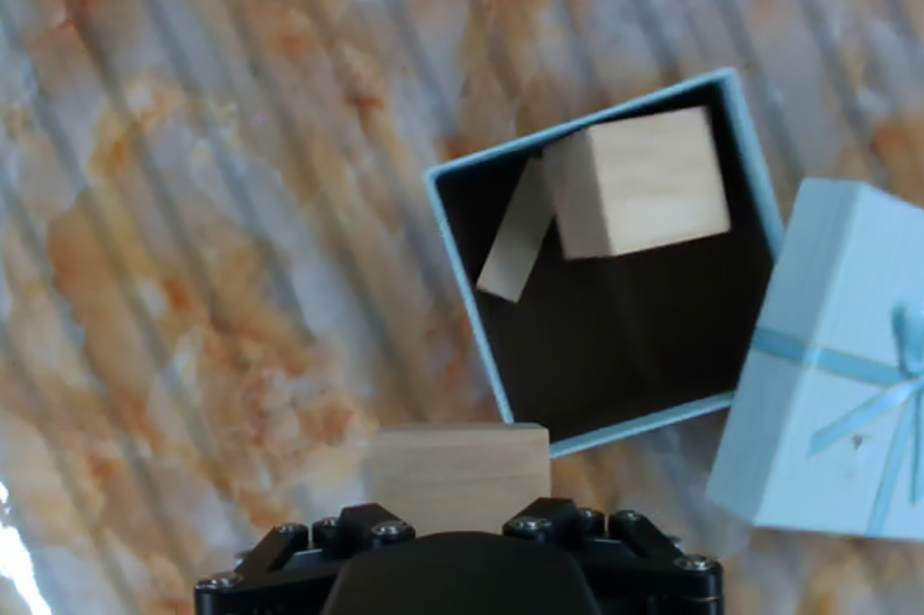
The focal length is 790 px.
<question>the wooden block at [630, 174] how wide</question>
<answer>3.1 in</answer>
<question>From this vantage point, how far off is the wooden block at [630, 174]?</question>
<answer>14.0 in</answer>
